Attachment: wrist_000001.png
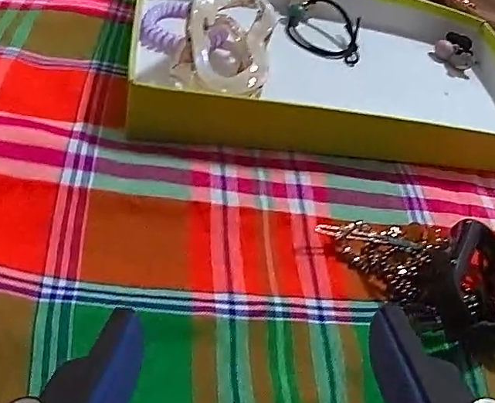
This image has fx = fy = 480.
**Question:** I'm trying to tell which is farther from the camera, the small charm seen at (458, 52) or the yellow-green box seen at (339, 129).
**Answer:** The small charm, by depth.

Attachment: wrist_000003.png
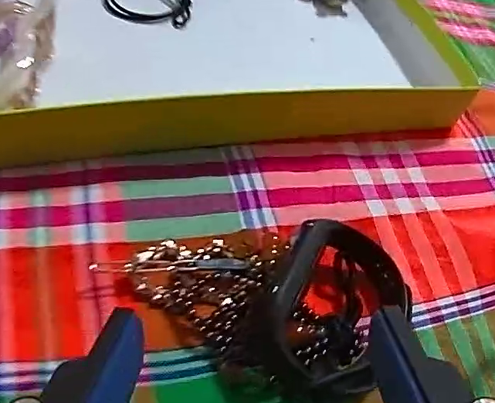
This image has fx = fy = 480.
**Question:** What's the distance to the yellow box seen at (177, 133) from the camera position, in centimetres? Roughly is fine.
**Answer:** It's 19 centimetres away.

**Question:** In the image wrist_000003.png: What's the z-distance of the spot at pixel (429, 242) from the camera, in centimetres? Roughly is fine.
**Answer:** It's roughly 20 centimetres from the lens.

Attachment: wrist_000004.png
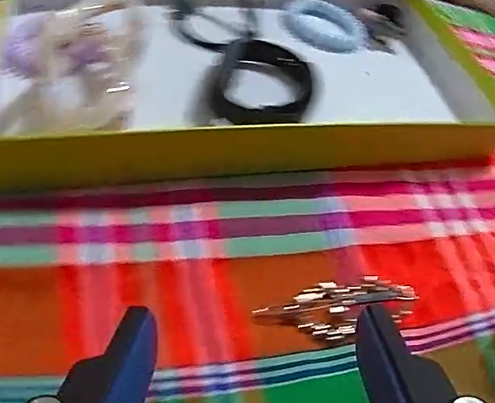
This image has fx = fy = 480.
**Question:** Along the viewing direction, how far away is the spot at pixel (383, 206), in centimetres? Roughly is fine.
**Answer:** Depth: 22 centimetres.

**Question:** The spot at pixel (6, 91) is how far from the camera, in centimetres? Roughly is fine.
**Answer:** I'd say 21 centimetres.

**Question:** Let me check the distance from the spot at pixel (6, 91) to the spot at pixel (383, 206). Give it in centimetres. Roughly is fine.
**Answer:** My estimate is 19 centimetres.

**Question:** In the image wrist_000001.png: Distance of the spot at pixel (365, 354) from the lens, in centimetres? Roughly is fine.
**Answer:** 18 centimetres from the camera.

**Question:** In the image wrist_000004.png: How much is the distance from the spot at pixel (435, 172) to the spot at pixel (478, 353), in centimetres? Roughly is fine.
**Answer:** About 10 centimetres, straight-line.

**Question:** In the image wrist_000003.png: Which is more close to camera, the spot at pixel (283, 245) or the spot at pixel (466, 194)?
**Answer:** The closer one is the spot at pixel (283, 245).

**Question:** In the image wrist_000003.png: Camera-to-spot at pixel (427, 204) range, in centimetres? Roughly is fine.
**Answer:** The camera is 21 centimetres from the spot at pixel (427, 204).

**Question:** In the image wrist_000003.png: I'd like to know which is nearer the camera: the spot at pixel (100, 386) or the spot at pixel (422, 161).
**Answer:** The spot at pixel (100, 386) is closest.

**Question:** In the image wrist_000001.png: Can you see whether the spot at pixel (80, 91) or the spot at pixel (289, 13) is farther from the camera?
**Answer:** The spot at pixel (289, 13), I'd say.

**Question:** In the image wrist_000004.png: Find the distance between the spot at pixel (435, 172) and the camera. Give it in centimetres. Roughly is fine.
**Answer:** That's 24 centimetres.

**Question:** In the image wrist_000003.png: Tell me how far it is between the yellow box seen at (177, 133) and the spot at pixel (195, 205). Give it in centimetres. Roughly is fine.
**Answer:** About 3 centimetres, straight-line.

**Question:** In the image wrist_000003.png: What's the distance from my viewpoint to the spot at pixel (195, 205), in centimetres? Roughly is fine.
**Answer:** Maybe 18 centimetres.

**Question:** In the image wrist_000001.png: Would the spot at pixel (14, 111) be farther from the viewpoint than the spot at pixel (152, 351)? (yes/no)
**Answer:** yes

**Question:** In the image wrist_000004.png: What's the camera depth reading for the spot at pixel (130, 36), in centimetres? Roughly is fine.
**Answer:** It's about 20 centimetres away.

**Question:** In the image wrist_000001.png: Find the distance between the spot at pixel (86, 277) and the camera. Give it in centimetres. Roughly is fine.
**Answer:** The camera is 17 centimetres from the spot at pixel (86, 277).

